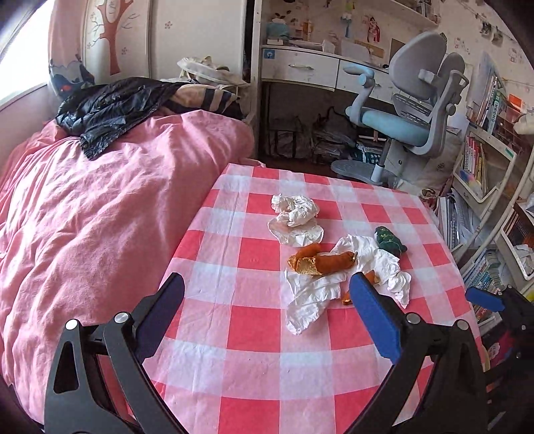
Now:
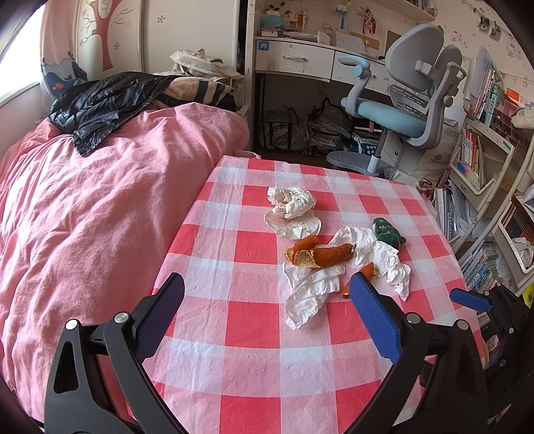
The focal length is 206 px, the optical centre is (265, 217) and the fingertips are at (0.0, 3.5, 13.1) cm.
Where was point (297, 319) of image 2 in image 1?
[298, 324]
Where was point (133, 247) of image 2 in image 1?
[139, 251]
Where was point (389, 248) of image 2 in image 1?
[390, 256]
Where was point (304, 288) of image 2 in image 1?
[306, 294]
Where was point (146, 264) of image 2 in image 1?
[151, 267]
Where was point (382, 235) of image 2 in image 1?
[383, 244]
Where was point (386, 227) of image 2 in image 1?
[387, 235]
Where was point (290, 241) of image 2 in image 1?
[293, 248]
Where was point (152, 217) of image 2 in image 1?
[157, 222]
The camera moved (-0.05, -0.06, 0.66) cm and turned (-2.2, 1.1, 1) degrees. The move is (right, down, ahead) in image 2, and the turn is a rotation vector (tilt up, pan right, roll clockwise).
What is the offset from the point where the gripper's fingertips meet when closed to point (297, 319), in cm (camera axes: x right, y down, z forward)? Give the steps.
Match in image 1: (298, 324)
Lens distortion: too large to triangulate
Estimated depth ≈ 18.8 cm
Right of the camera ≈ 3.2 cm
Down from the camera ≈ 10.3 cm
Offset = (right, down, depth) - fingertips = (3.2, 10.3, 18.8) - (0.0, 3.5, 13.1) = (3.2, 6.8, 5.7) cm
Between the fingers? no
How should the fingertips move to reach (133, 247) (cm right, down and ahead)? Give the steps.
Match in image 1: (139, 251)
Lens distortion: too large to triangulate
Estimated depth ≈ 22.2 cm
Right of the camera ≈ -16.8 cm
Down from the camera ≈ 3.9 cm
Offset = (right, down, depth) - fingertips = (-16.8, 3.9, 22.2) - (0.0, 3.5, 13.1) = (-16.8, 0.4, 9.1) cm
Between the fingers? no
